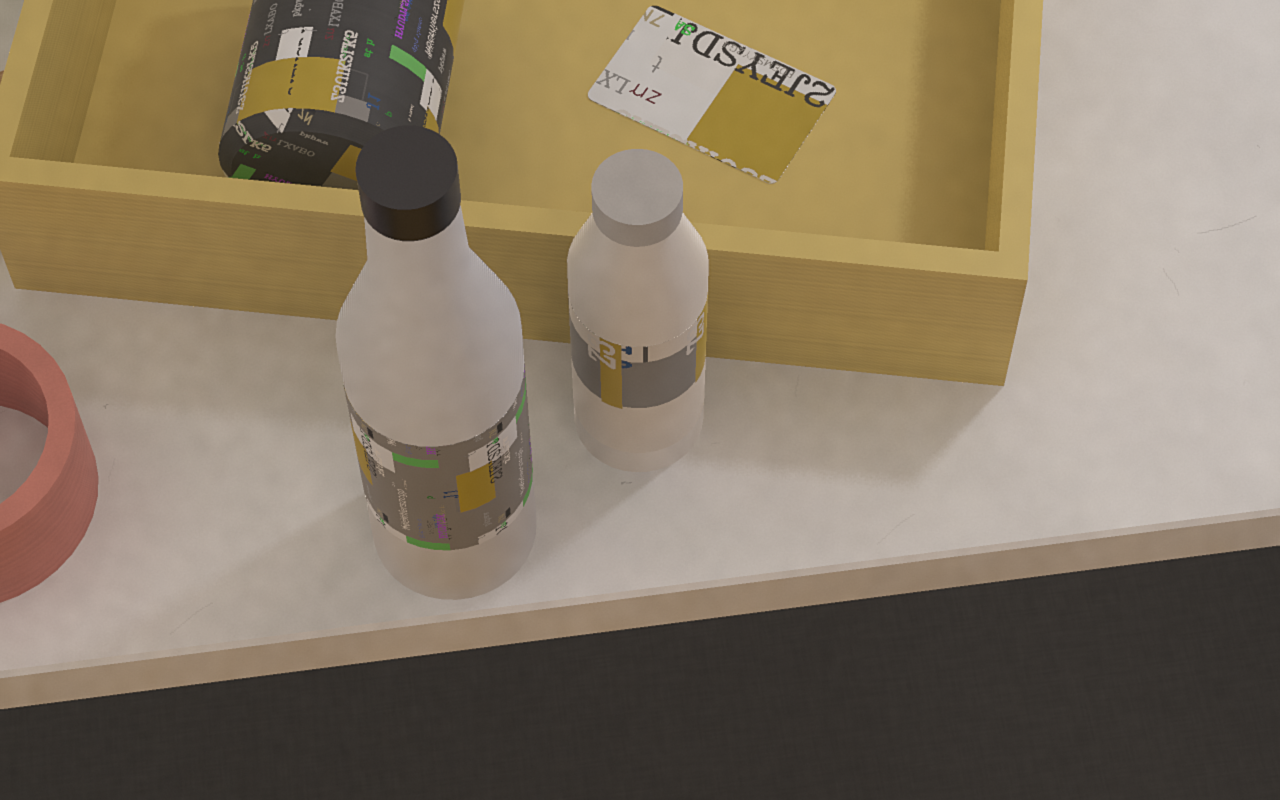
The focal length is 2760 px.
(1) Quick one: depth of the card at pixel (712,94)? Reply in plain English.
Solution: Looks like 110.2 cm.
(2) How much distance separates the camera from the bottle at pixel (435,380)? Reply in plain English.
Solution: About 86.8 cm.
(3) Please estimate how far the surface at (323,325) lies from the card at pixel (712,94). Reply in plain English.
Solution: It comes to 18.3 cm.
